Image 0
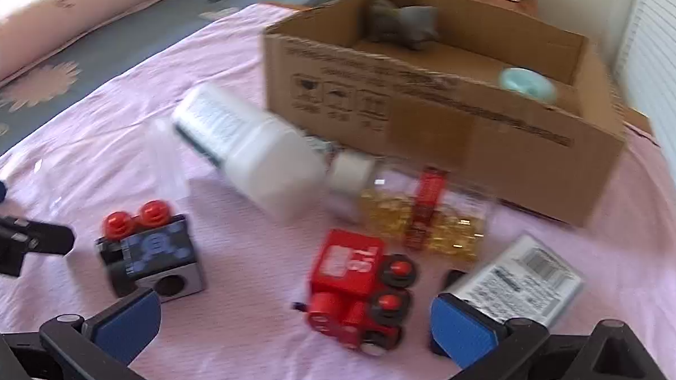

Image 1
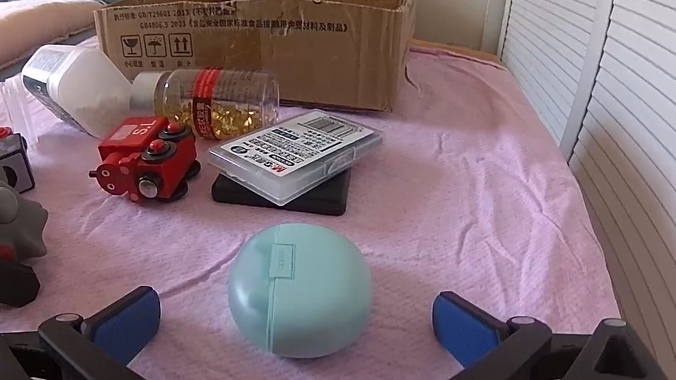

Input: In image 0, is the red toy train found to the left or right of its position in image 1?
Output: Right.
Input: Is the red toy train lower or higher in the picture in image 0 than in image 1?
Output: Lower.
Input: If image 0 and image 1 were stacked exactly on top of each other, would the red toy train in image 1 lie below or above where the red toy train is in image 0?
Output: Above.
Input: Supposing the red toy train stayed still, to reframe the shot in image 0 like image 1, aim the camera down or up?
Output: Down.
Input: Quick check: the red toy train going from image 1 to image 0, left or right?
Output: Right.
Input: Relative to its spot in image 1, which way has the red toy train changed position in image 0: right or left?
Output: Right.
